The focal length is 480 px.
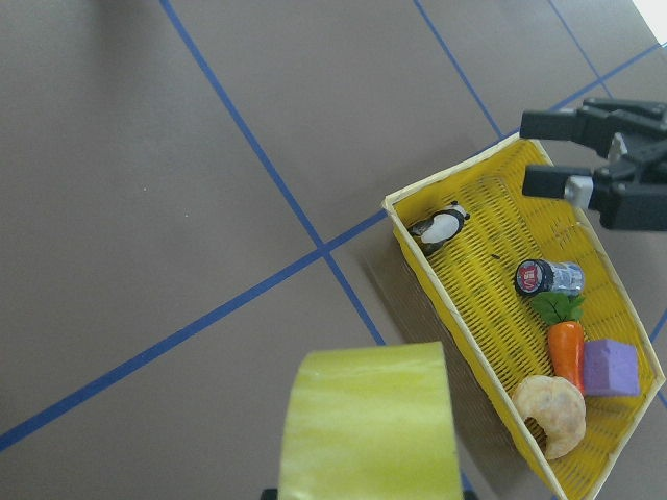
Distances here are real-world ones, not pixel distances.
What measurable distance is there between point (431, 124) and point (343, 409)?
0.60 metres

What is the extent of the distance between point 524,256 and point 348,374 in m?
0.57

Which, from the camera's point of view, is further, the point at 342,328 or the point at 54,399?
the point at 342,328

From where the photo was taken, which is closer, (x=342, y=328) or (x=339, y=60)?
(x=342, y=328)

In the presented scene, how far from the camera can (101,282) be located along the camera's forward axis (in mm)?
412

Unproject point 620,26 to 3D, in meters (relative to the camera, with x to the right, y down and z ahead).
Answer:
(0.667, -0.524, 1.117)

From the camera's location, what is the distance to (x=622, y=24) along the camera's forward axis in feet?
3.69

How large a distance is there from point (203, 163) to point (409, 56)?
0.38 meters

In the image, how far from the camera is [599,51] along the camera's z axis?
1.02 meters

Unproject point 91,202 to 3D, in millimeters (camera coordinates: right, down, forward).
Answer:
(-214, -44, 428)

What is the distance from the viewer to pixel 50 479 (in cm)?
35.5

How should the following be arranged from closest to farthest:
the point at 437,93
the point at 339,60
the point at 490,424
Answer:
the point at 490,424
the point at 339,60
the point at 437,93

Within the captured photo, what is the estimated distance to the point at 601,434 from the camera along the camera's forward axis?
22.81 inches

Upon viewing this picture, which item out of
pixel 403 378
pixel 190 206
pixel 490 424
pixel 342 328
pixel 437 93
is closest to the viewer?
pixel 403 378

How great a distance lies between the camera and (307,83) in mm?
593

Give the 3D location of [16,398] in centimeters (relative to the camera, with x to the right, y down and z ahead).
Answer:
(-23.7, 10.9, 35.9)

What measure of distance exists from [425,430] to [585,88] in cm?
100.5

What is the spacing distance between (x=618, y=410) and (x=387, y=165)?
1.382 ft

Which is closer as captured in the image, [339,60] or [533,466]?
[533,466]

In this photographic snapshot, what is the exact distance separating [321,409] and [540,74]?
90.1cm

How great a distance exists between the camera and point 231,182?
19.75 inches

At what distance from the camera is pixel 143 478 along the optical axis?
1.263ft

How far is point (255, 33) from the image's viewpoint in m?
0.57
